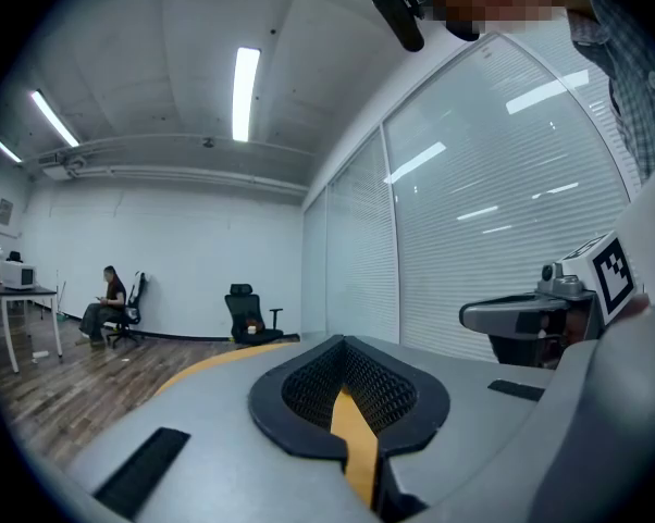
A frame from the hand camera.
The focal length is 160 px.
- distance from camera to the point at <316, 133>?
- Approximately 2.38 meters.
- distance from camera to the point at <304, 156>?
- Approximately 2.66 meters.
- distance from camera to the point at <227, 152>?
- Approximately 2.36 meters.
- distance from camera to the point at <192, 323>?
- Approximately 2.22 meters.
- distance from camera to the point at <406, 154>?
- Approximately 0.86 meters.
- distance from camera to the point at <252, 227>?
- Approximately 2.80 meters.
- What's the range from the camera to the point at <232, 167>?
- Approximately 2.64 meters.
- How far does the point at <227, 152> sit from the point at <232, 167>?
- Approximately 0.32 meters.
